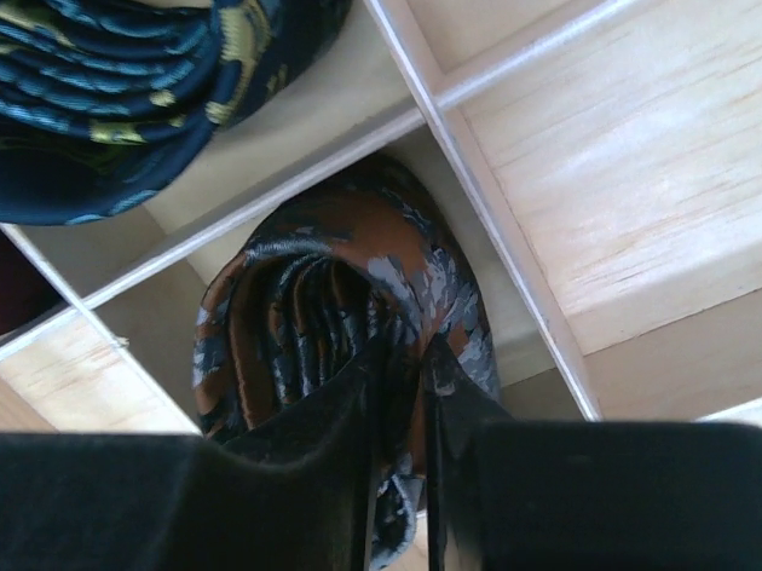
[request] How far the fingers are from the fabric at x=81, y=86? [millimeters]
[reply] 97 mm
